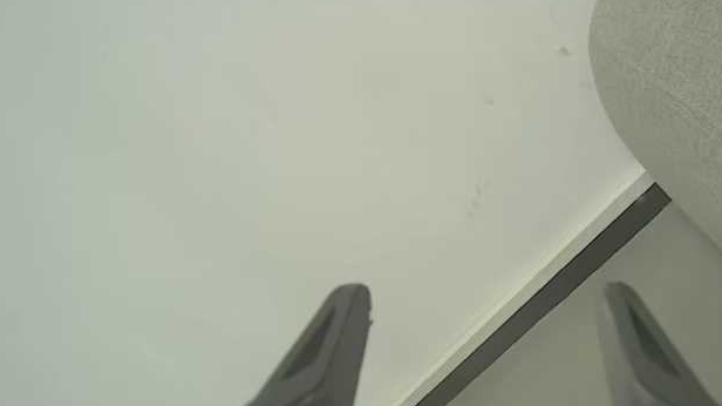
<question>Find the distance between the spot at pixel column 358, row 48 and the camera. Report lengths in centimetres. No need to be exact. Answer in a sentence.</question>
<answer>The camera is separated from the spot at pixel column 358, row 48 by 61 centimetres.</answer>
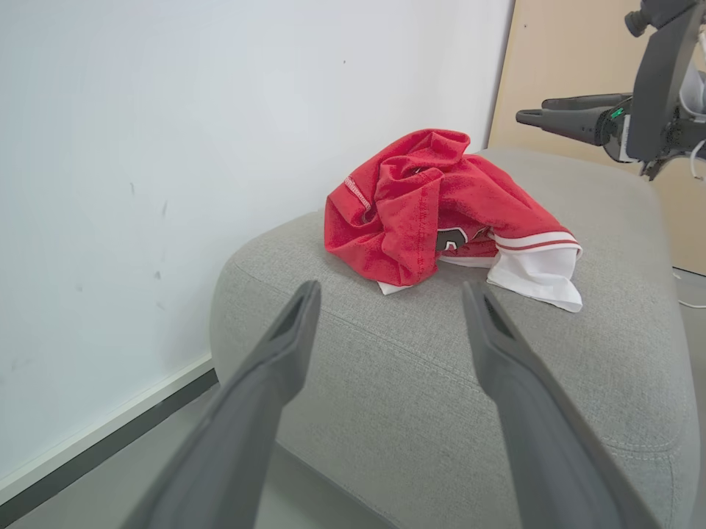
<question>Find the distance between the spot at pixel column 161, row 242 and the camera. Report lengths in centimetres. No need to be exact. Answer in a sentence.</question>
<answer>The camera is separated from the spot at pixel column 161, row 242 by 53 centimetres.</answer>
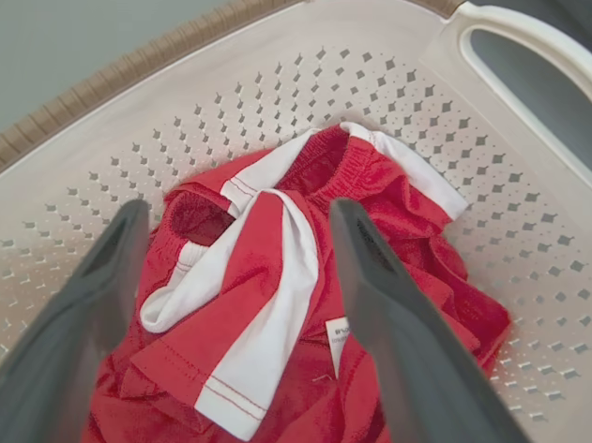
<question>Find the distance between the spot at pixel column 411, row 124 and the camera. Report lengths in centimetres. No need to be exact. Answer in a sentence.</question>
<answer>The camera is separated from the spot at pixel column 411, row 124 by 28 centimetres.</answer>
